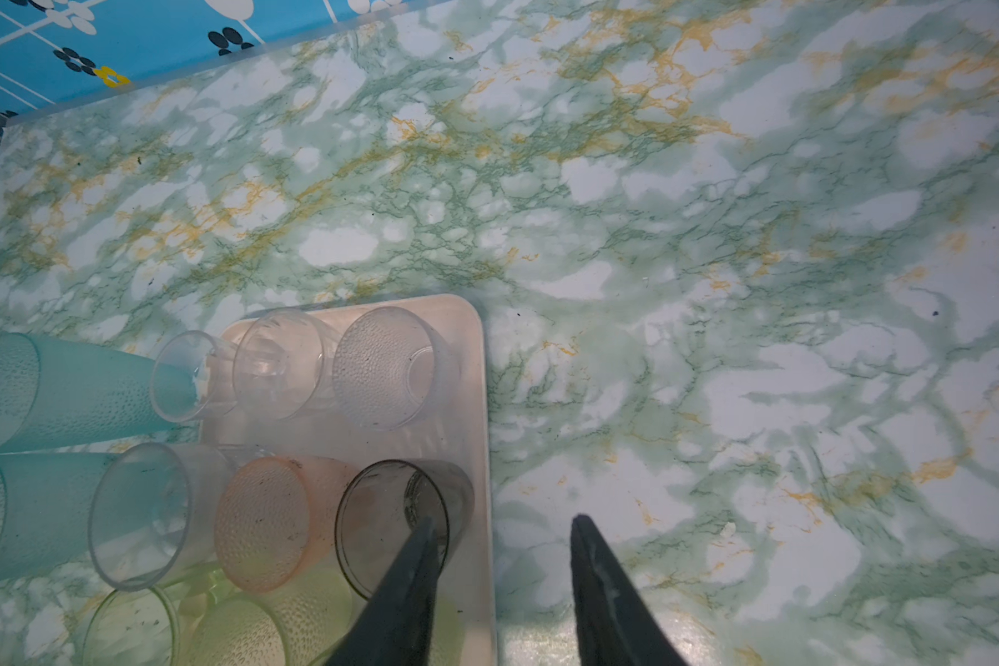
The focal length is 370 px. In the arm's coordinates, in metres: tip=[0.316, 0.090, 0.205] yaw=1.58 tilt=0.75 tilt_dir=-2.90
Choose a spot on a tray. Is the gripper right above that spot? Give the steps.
Tray: pixel (452, 438)
Where the gripper would land: (551, 463)
Gap right in the image ≈ -0.077 m
Gap up in the image ≈ 0.017 m
Image right, in the arm's axes = (cos(yaw), sin(yaw)) = (cos(1.58), sin(1.58)) = (-0.009, 1.000)
Image up, in the arm's axes = (-sin(yaw), cos(yaw)) = (-1.000, -0.009)
Move = gap right × image right + gap up × image up = -0.077 × (-0.009, 1.000) + 0.017 × (-1.000, -0.009) = (-0.016, -0.077) m
New position = tip + move = (0.316, 0.090) + (-0.016, -0.077) = (0.300, 0.013) m
Distance to move = √((-0.016)² + (-0.077)²) = 0.079 m
Lined up (within 0.02 m)? 0.079 ≥ 0.02, so no
